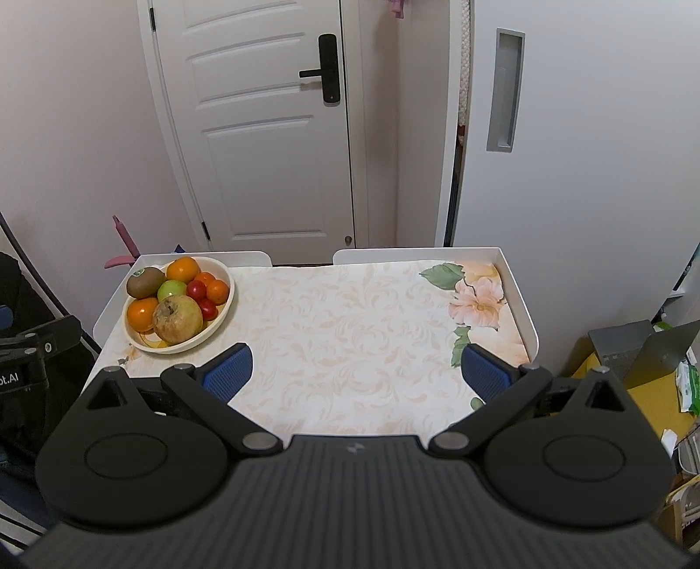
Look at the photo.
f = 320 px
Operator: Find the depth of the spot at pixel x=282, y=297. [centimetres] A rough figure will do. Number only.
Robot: 49
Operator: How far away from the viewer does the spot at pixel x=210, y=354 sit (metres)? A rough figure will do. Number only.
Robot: 0.41
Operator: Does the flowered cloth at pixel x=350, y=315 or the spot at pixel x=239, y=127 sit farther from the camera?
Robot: spot at pixel x=239, y=127
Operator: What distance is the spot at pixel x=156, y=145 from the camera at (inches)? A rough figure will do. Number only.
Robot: 45
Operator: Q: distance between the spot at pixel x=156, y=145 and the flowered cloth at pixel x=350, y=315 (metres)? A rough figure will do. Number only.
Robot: 1.25
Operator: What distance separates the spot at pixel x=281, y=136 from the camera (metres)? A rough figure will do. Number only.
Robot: 1.24
